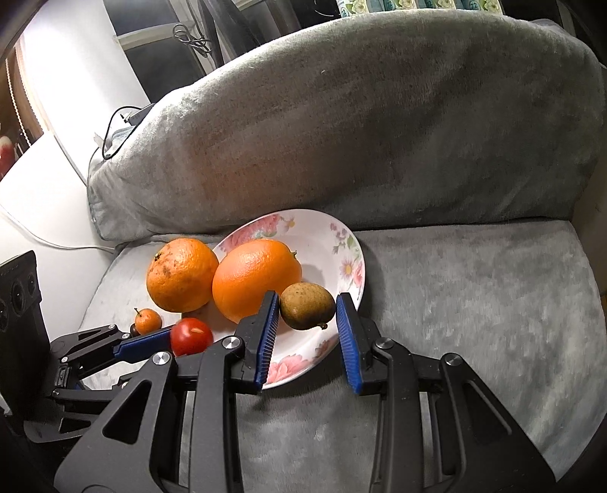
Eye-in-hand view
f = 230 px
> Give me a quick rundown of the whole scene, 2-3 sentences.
A black gripper with blue pads reaches over a grey, plush-looking seat. A floral-patterned plate sits there with orange and brownish round produce on and around it, plus a small red tomato. Some cables and a window-like frame are visible behind the backrest on the left.
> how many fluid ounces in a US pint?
16 fluid ounces
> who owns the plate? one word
Unknown
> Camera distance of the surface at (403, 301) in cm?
16.7cm
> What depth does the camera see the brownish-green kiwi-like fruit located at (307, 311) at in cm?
11.2cm
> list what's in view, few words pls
Plate, several fruits, tomato, grey seat, gripper, cables
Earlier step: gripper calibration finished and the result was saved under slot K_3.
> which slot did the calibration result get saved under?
The calibration result was saved under slot K_3.
